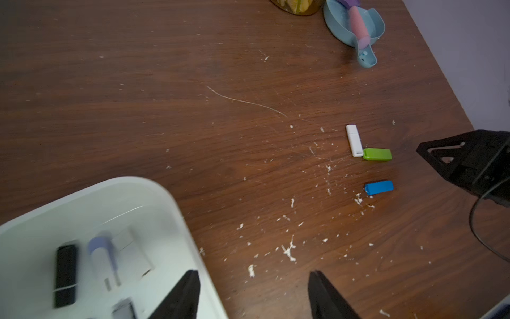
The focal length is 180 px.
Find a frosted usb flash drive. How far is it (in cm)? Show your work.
Position in the image: (356, 148)
Endpoints: (350, 124), (358, 156)
Size in pixels = sqrt((358 - 350)**2 + (156 - 124)**2) = 33 px
Actual size ~ 5.8 cm
Distance from the camera = focal length * actual size / size in pixels = 180 * 5.8 / 33 = 31.6 cm
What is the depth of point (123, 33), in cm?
28.7
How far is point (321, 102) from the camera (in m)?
0.339
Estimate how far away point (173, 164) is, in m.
0.250
